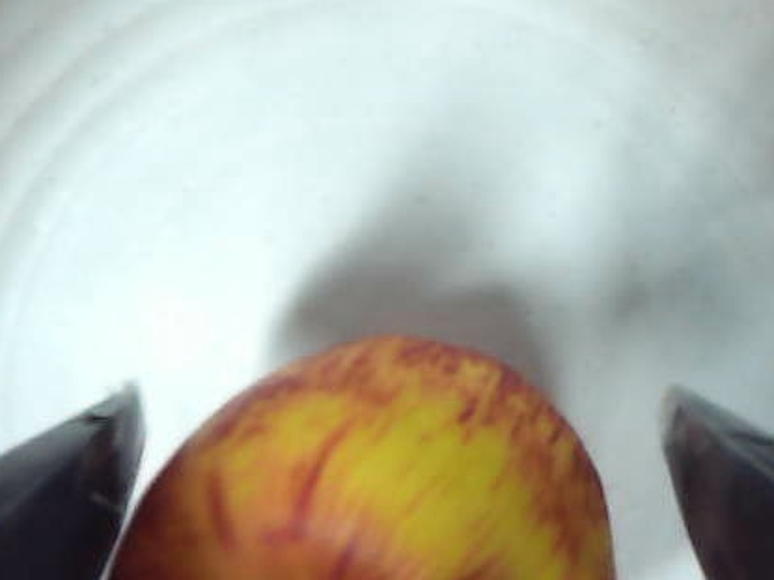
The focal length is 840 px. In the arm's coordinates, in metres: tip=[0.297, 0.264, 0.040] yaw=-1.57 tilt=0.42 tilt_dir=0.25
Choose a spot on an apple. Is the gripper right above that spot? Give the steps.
Apple: at (372, 534)
Spot straight below the gripper: (405, 411)
Error right in the picture: about 0.001 m
Error up in the picture: about -0.007 m
Picture right, in the arm's axes = (cos(yaw), sin(yaw)) = (cos(-1.57), sin(-1.57)) = (0.001, -1.000)
Picture up, in the arm's axes = (-sin(yaw), cos(yaw)) = (1.000, 0.001)
Move = error right * picture right + error up * picture up = 0.001 * (0.001, -1.000) + (-0.007) * (1.000, 0.001) = (-0.007, -0.001) m
Target = tip + move = (0.297, 0.264) + (-0.007, -0.001) = (0.290, 0.263) m
Distance to move = sqrt((-0.007)^2 + (-0.001)^2) = 0.007 m
Lined up (within 0.02 m)? 0.007 < 0.02, so yes
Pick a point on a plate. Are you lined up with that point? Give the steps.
Plate: at (392, 140)
Spot straight below the gripper: (405, 411)
Error right in the picture: about -0.005 m
Error up in the picture: about 0.047 m
Picture right, in the arm's axes = (cos(yaw), sin(yaw)) = (cos(-1.57), sin(-1.57)) = (0.001, -1.000)
Picture up, in the arm's axes = (-sin(yaw), cos(yaw)) = (1.000, 0.001)
Move = error right * picture right + error up * picture up = -0.005 * (0.001, -1.000) + 0.047 * (1.000, 0.001) = (0.047, 0.005) m
Target = tip + move = (0.297, 0.264) + (0.047, 0.005) = (0.344, 0.269) m
Distance to move = sqrt(0.047^2 + 0.005^2) = 0.047 m
Lined up (within 0.02 m)? 0.047 >= 0.02, so no
